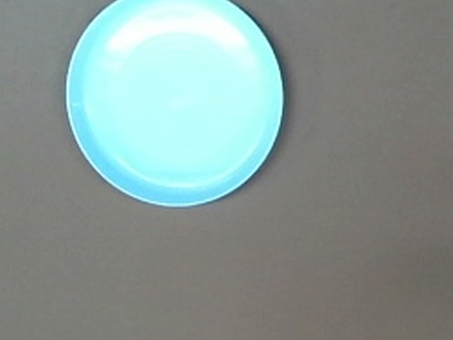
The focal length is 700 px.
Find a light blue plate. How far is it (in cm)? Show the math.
Pixel: (173, 74)
Edge pixels: (67, 96), (283, 96)
Span in pixels = 283 - 67 = 216 px
Real span ≈ 18.4 cm
Distance = focal length · real span / span in pixels = 700 · 18.4 / 216 = 59.6 cm
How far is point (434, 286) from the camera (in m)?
0.62
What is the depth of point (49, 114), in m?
0.61
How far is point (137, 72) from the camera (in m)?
0.59
